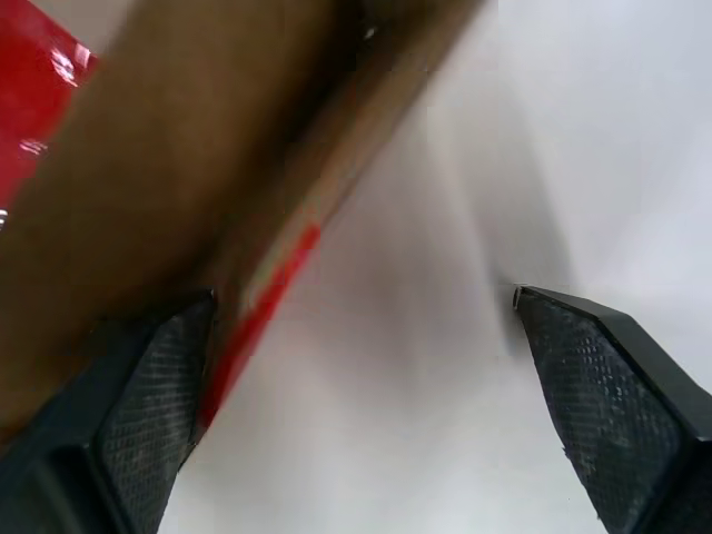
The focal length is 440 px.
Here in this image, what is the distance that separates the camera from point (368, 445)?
0.365 feet

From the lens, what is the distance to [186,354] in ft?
0.26

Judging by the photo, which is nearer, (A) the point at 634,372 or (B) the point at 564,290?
(A) the point at 634,372

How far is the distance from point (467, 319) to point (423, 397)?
0.02 metres

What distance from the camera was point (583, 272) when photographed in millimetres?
102

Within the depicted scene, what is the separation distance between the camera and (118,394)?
0.194 feet

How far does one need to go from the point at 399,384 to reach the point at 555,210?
5.6 cm

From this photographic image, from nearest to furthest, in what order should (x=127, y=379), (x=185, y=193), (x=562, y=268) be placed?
(x=127, y=379), (x=185, y=193), (x=562, y=268)

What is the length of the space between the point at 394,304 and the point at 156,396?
61 millimetres

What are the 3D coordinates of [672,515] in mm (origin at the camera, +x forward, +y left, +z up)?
(60, -45, -35)

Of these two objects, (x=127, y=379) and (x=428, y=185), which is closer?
(x=127, y=379)

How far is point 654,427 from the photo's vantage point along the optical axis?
2.39 inches

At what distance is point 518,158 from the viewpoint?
106mm

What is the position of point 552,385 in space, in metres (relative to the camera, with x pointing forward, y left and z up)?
(0.087, -0.040, -0.025)

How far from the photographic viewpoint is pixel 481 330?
0.11m

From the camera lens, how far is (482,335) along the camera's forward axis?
0.349ft

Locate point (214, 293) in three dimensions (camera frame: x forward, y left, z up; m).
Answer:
(0.089, 0.027, -0.006)

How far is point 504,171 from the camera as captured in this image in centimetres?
10.7

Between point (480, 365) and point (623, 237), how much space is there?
0.144ft

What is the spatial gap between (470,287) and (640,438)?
1.98 inches

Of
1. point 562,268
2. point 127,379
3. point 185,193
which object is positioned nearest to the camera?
point 127,379

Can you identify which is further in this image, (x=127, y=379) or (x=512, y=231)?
(x=512, y=231)

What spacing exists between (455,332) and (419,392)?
1.7cm
